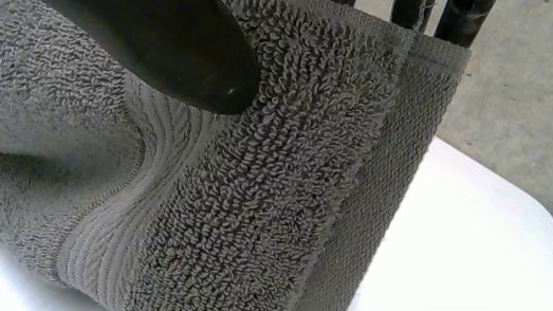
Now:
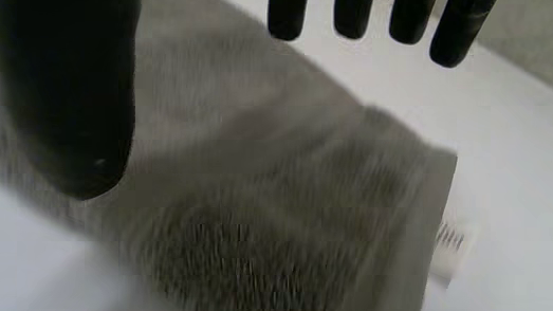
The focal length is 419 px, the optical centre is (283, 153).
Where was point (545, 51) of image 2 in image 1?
[452, 120]
